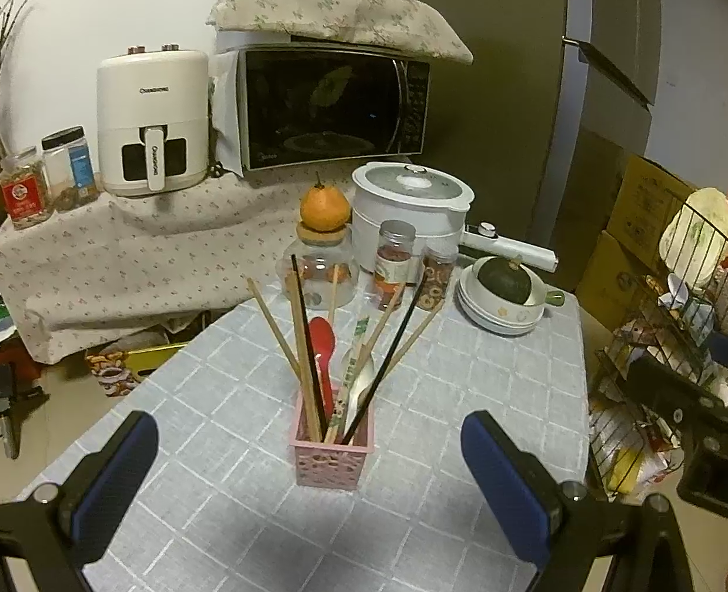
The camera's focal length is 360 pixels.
Operator: Does the gap between the lens and the surface at 176,87 exceed 30 cm? (Y/N)
Robot: Y.
Operator: Which has the lower depth value, the surface at 293,301 or the surface at 214,228? Answer in a sentence.
Robot: Depth-wise, of the surface at 293,301 and the surface at 214,228, the nearer is the surface at 293,301.
Operator: Given 100 cm, is the surface at 539,323 nearer the camera than that? (Y/N)
Robot: Y.
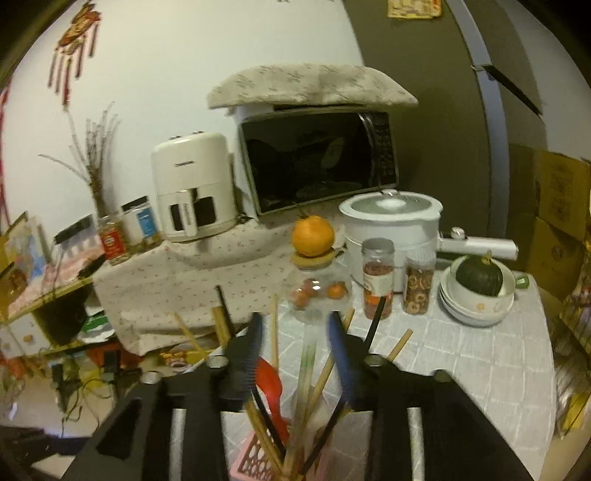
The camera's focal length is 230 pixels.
Operator: Does the gap between the lens and the surface at 284,434 exceed 30 cm? (Y/N)
Robot: N.
Operator: Given 31 cm, is the surface at 331,65 nearer the camera than that? (Y/N)
Robot: N.
